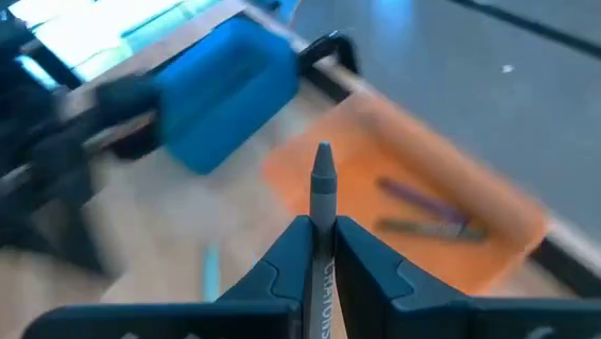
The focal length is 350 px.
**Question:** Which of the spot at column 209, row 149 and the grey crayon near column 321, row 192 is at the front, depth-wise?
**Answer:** The grey crayon near column 321, row 192.

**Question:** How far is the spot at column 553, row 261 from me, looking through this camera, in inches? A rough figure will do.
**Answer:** Roughly 10 in.

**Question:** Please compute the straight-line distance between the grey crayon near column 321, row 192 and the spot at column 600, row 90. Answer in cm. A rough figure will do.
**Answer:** Roughly 171 cm.

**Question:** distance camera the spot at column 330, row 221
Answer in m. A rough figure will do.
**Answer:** Roughly 0.10 m.

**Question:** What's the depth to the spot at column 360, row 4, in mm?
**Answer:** Roughly 2037 mm.

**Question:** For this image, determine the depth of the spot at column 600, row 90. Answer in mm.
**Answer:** Roughly 1335 mm.

